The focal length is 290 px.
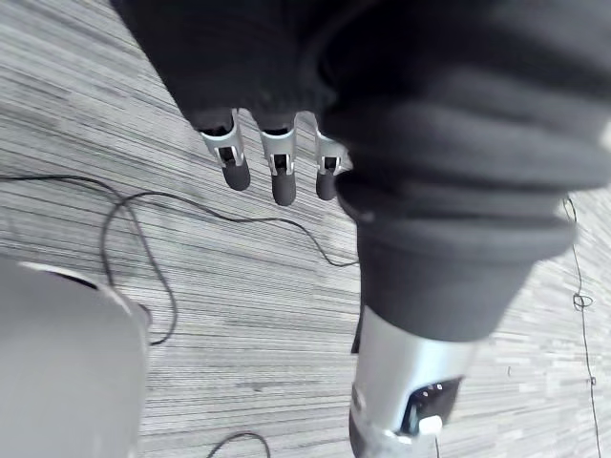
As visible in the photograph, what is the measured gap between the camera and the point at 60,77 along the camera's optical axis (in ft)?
1.59

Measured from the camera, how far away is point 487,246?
0.06m

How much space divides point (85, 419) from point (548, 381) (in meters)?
2.04

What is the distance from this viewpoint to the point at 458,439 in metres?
1.04

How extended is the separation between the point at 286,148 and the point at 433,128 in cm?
10.4

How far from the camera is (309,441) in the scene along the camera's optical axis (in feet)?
2.30

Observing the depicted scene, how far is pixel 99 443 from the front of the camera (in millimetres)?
166

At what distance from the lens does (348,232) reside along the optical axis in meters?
0.82

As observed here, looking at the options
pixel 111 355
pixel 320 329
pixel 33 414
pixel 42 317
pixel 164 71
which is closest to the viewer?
pixel 164 71

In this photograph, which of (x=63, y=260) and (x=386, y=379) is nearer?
(x=386, y=379)

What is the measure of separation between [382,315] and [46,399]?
7.15 inches

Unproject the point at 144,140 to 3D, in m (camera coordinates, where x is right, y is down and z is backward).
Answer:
(-0.318, -0.186, -0.547)

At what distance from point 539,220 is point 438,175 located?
2.3 cm

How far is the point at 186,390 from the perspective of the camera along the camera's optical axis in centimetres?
55.7

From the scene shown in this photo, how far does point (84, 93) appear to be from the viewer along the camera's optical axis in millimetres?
500

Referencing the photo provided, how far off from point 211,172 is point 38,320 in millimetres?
487

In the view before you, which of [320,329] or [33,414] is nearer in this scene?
[33,414]

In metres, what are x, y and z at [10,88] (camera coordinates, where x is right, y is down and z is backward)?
(-0.477, -0.238, -0.446)

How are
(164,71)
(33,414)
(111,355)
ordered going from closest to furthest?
(164,71)
(33,414)
(111,355)

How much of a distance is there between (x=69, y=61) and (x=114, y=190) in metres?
0.23

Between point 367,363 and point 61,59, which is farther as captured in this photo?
point 61,59

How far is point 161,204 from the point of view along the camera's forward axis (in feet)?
1.82

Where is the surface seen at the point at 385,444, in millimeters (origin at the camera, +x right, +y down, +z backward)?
(22, 62, -88)
